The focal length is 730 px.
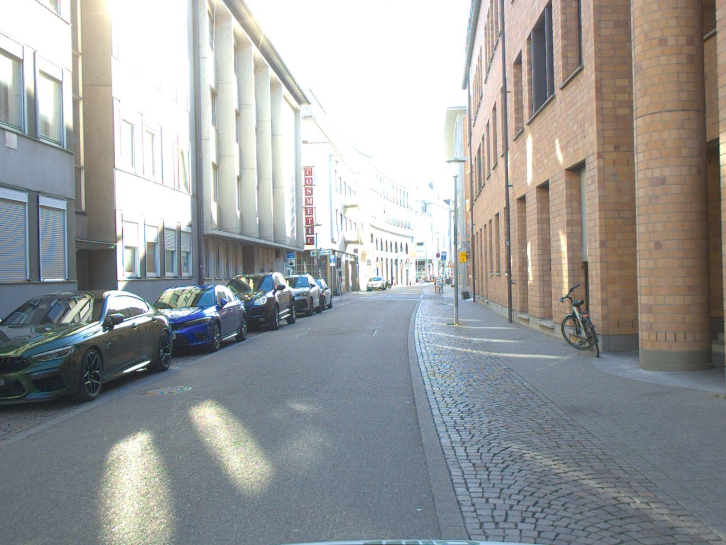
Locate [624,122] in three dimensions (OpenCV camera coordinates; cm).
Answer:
(470, -256, 1303)

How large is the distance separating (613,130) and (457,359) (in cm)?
480

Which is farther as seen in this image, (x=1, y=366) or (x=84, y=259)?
(x=84, y=259)

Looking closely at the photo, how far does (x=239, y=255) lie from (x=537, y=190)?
1796 centimetres

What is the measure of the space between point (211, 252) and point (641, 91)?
19.7m

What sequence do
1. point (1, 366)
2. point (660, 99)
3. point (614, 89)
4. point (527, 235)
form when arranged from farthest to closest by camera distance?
point (527, 235) > point (614, 89) > point (660, 99) > point (1, 366)

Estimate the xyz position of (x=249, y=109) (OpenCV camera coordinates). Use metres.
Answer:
(-5.14, -7.04, 33.27)

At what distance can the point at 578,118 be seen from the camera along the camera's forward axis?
14324 millimetres

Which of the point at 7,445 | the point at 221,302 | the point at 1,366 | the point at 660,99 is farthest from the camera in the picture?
the point at 221,302

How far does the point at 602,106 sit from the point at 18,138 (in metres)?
10.8

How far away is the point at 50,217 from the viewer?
1514cm

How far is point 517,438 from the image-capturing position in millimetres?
6652

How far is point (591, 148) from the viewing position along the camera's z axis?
13530 mm

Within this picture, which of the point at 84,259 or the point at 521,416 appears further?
the point at 84,259

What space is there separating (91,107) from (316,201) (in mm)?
39742

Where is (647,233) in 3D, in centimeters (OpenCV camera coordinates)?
(417, -54, 1062)

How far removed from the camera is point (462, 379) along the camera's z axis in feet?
34.2

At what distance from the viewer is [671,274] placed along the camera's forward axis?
34.0 ft

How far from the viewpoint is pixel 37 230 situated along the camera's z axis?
14689 mm

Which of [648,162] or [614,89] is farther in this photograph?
[614,89]

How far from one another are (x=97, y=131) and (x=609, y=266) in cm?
1293

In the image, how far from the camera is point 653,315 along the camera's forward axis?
1055 centimetres

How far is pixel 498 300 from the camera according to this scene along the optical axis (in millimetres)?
27334
